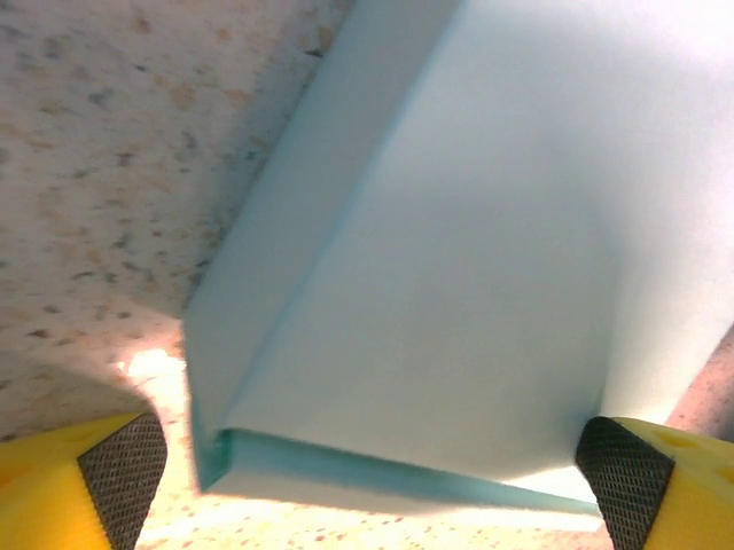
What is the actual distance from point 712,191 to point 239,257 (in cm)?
8.4

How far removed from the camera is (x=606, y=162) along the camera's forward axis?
66 millimetres

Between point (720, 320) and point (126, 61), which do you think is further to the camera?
point (720, 320)

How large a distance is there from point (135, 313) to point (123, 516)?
3.7 cm

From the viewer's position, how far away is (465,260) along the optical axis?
0.062 meters

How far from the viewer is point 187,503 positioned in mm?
102

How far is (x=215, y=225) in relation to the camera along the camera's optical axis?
8.4 cm

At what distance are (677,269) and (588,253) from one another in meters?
0.025

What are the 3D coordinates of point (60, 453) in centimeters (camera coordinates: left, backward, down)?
(5.0, -7.1, 2.9)

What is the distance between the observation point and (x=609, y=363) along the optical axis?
0.085 meters

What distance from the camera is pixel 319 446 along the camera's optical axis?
0.064 meters

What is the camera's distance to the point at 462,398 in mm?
72

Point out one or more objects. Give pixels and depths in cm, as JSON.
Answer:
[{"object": "box", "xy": [459, 252], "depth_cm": 6.1}]

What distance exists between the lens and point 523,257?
0.066m

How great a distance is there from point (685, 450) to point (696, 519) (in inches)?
0.49

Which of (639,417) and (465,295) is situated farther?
(639,417)

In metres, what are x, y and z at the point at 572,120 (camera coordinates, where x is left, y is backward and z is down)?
(-0.028, -0.061, -0.021)
